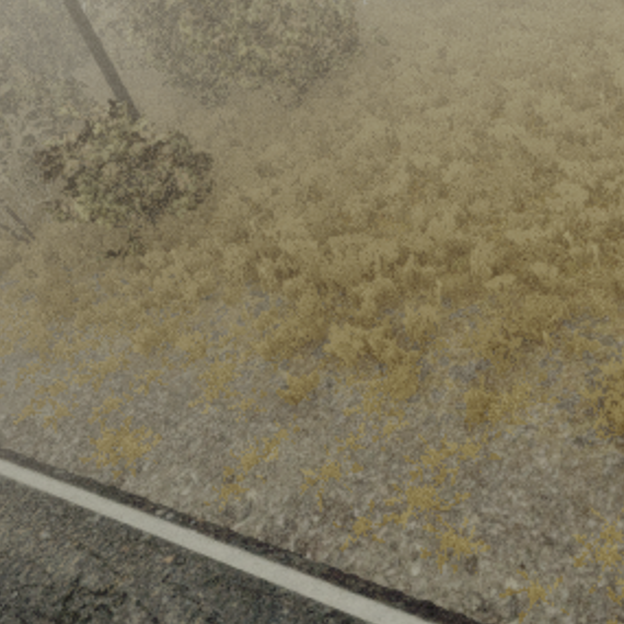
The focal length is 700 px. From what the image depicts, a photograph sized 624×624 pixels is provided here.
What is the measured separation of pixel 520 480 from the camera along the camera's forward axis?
22.4ft

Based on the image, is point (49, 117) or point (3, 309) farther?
point (49, 117)

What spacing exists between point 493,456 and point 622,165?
4281mm

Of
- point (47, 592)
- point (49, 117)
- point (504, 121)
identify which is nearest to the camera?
point (47, 592)

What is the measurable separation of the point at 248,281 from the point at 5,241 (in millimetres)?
6661

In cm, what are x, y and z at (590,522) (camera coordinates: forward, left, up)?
(630, -241, -173)

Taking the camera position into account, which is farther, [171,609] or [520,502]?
[171,609]

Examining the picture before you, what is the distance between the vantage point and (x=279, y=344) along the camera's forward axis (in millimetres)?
9406

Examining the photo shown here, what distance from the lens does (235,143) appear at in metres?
14.9

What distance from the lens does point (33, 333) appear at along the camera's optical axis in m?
11.5

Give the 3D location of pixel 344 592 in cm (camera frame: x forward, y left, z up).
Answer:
(672, -32, -236)

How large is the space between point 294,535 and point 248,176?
295 inches

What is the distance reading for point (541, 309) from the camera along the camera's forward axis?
7.92 meters

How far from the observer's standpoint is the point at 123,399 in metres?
10.2

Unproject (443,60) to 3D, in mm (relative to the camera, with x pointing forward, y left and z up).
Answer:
(13186, -2639, 5059)

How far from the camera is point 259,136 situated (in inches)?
519

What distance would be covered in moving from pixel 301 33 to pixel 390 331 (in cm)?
665

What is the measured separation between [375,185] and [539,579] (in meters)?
6.91

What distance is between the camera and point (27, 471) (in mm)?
9695

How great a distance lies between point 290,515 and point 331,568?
0.81m

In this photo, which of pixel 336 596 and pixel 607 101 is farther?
pixel 607 101

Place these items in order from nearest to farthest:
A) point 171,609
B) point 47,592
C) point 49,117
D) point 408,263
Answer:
point 171,609 < point 47,592 < point 408,263 < point 49,117

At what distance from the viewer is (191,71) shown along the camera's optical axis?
15562mm
